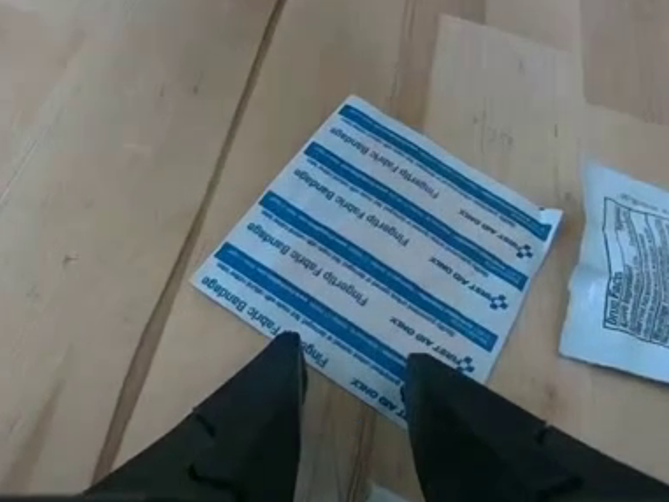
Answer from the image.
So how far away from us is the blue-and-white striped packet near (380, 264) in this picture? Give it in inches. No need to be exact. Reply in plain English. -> Looking through the camera, the blue-and-white striped packet near (380, 264) is about 5 inches away.
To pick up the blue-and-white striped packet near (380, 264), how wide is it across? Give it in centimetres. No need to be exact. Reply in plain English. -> The blue-and-white striped packet near (380, 264) is approximately 7 centimetres in width.
